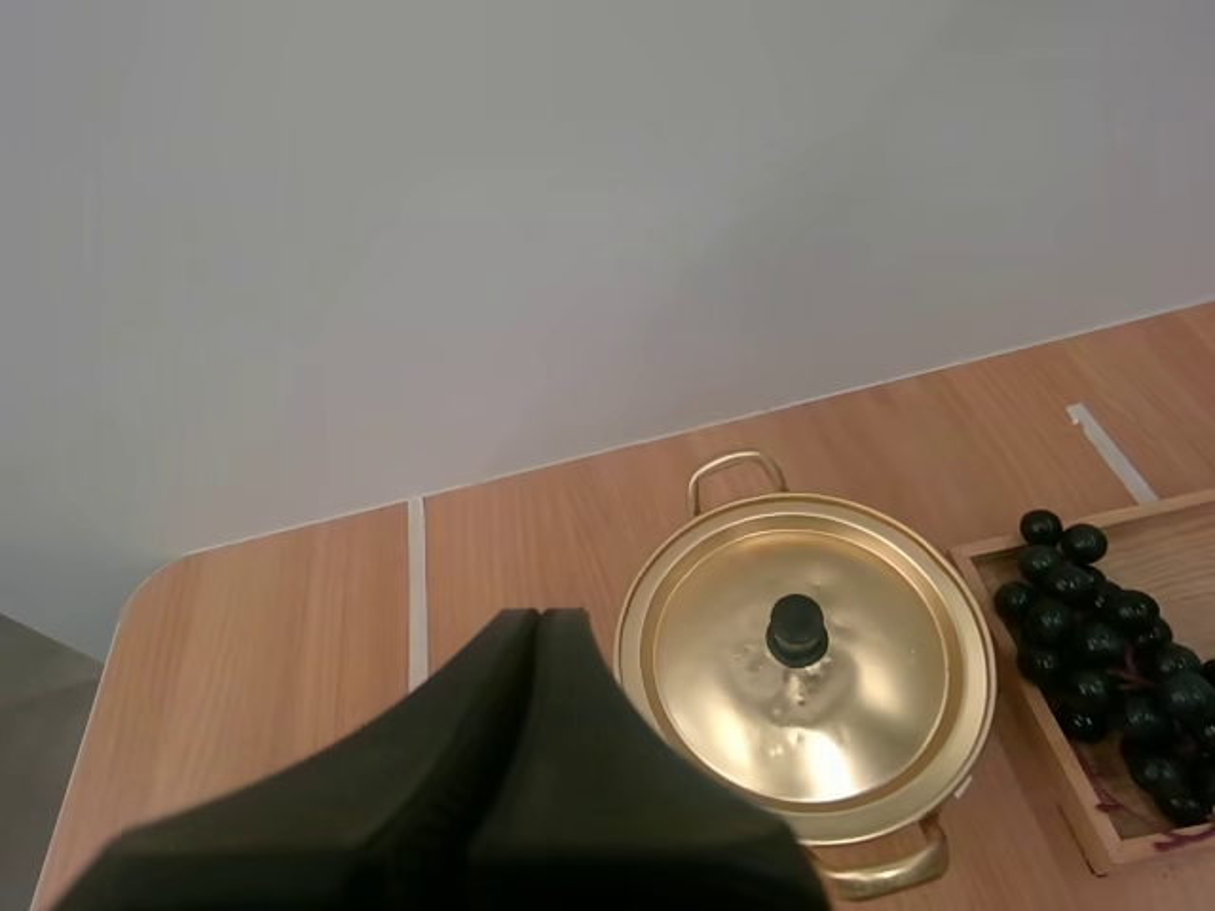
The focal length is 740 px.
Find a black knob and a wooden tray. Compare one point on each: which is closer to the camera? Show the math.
Black knob: pixel (794, 625), depth ≈ 32.1 cm
Wooden tray: pixel (1162, 541), depth ≈ 40.7 cm
Compare the depths: 32.1 < 40.7
Closer to the camera: black knob
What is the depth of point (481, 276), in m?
0.40
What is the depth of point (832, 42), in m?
0.34
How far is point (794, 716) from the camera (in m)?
0.32
